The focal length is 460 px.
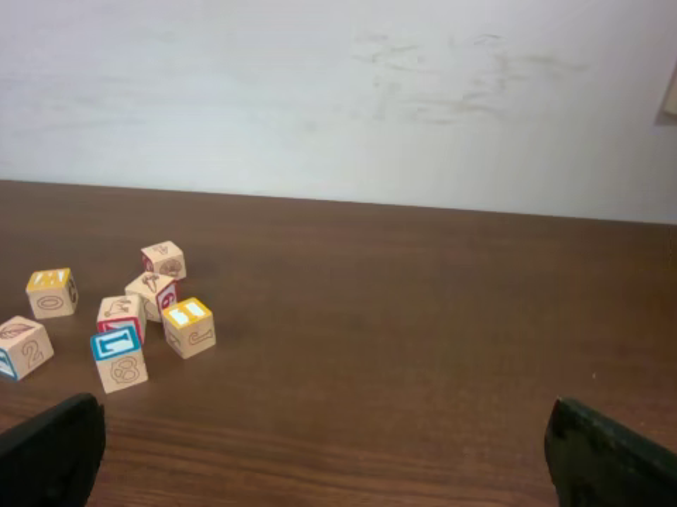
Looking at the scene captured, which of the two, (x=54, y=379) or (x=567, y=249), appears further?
(x=567, y=249)

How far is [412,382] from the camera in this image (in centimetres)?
34.6

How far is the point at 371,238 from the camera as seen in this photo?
54.7cm

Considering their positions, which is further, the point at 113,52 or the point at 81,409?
the point at 113,52

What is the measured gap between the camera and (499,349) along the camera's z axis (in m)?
0.38

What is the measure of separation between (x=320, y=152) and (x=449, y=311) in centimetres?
29.5

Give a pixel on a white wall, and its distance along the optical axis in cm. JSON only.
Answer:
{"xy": [298, 85], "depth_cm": 57.3}

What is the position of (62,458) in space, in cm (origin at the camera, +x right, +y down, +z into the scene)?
(-4.9, 3.7, 7.9)

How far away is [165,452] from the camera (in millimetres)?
279

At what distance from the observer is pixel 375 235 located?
0.56m

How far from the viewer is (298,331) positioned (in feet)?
1.28

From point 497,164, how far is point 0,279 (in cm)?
58.4

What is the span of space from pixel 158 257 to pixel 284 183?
25.4cm

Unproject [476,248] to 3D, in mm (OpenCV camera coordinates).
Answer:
(160, -6, 538)

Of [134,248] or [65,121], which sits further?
[65,121]

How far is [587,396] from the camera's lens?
342 millimetres

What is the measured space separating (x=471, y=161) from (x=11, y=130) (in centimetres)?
64.0

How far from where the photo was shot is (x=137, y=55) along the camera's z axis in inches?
22.40
